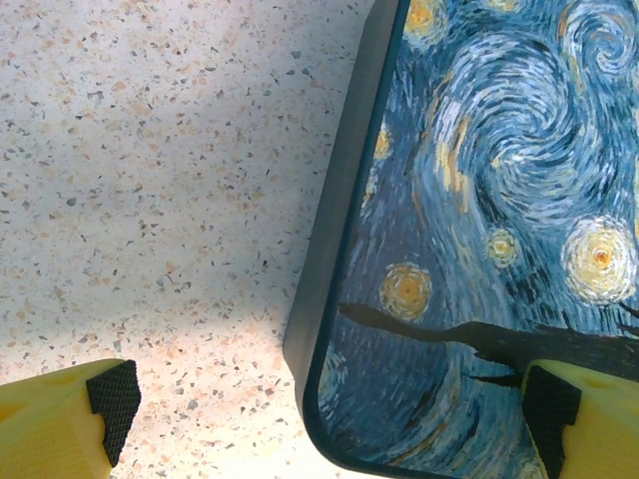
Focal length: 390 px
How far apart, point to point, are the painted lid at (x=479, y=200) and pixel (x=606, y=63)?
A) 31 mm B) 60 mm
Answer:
B
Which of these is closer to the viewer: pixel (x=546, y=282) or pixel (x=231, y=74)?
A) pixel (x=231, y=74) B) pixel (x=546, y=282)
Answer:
B
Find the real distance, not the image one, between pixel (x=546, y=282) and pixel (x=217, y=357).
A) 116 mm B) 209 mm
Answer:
A
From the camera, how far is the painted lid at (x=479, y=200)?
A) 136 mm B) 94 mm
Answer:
B
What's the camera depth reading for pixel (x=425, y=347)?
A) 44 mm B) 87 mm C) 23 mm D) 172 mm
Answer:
B
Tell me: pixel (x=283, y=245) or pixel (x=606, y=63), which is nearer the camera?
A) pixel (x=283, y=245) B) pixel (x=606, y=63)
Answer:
B
